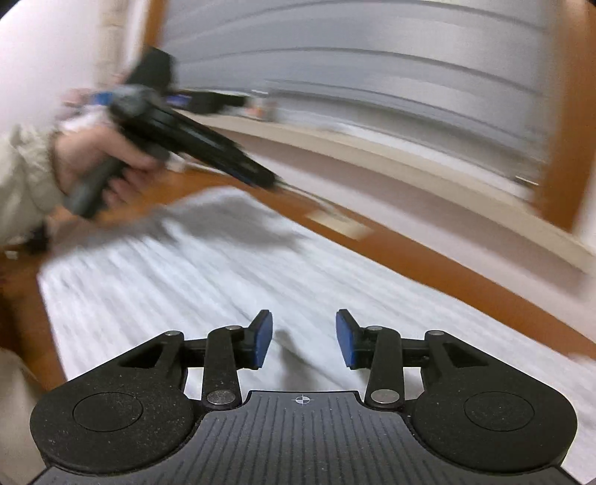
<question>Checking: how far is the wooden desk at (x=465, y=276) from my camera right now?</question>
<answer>Measured from the camera, the wooden desk at (x=465, y=276) is 0.342 m away.</answer>
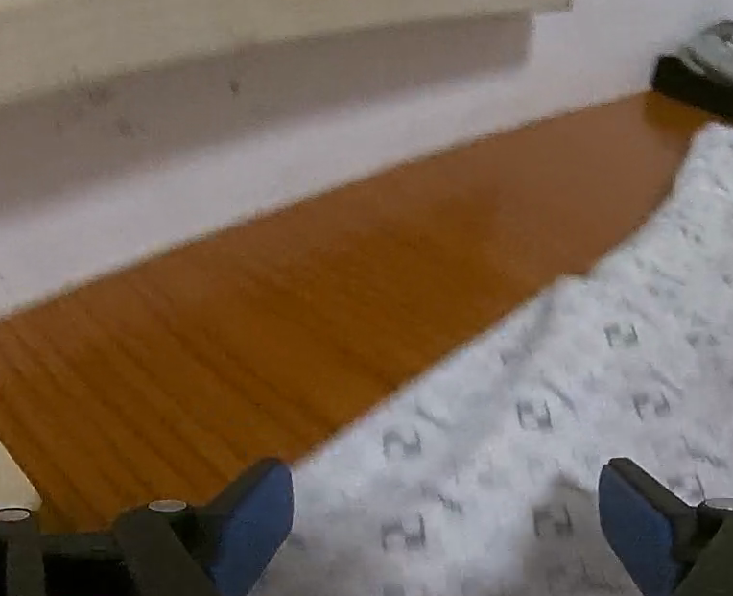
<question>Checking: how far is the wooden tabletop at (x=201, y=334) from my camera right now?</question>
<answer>Measured from the camera, the wooden tabletop at (x=201, y=334) is 0.235 m away.</answer>
